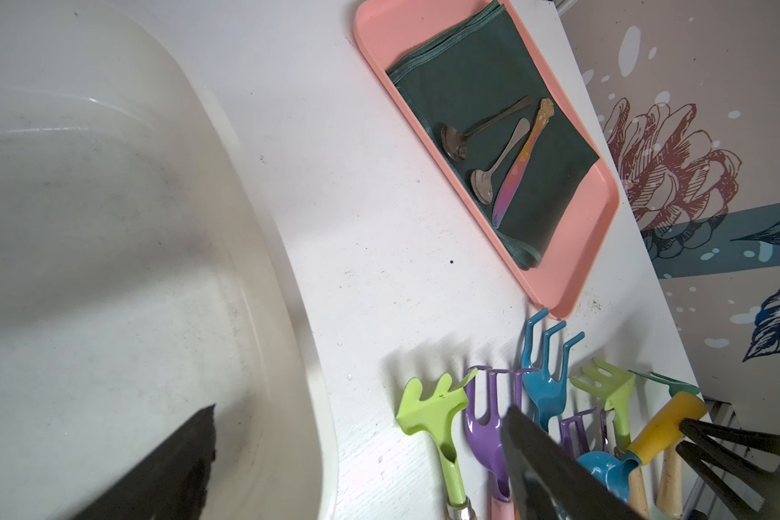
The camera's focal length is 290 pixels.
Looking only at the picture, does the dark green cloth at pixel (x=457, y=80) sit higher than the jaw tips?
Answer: yes
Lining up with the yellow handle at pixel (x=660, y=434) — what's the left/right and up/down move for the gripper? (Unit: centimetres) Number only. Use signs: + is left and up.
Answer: [-31, -21]
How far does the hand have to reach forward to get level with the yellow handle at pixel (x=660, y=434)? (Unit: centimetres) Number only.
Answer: 13
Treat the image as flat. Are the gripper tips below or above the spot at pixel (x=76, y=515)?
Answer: above
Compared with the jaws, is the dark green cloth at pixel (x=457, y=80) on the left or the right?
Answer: right
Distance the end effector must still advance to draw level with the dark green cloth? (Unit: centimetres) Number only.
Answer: 31
